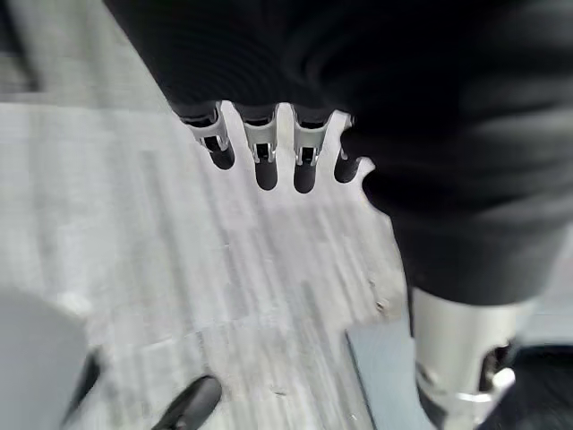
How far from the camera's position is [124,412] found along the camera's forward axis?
443 millimetres

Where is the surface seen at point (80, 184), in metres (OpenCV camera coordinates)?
(-0.417, -0.095, 0.548)

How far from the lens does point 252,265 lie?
636mm

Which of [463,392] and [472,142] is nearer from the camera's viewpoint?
[472,142]

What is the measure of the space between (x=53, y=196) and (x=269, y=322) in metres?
0.484

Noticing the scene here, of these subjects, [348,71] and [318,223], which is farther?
[318,223]

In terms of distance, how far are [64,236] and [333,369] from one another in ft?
1.961

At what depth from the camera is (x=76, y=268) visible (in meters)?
0.490

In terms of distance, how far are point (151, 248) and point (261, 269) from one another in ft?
0.767

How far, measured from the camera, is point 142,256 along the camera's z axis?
544 millimetres

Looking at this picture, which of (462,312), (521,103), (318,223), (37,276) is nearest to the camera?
(521,103)

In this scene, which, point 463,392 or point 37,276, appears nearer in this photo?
point 463,392

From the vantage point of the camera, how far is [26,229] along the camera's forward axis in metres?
0.479

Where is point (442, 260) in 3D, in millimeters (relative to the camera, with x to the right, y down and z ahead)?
(37, 7, 67)

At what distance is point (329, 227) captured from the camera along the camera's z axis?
783mm

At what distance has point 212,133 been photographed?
13.5 cm

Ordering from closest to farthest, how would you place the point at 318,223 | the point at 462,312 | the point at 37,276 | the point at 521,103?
the point at 521,103
the point at 462,312
the point at 37,276
the point at 318,223

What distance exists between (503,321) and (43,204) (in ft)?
2.206

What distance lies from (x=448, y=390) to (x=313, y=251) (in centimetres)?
63.8

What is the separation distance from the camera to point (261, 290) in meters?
0.622

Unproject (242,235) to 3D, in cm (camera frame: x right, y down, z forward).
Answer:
(-11.6, 0.6, 65.5)

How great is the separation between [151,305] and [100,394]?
151mm

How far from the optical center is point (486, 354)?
77mm
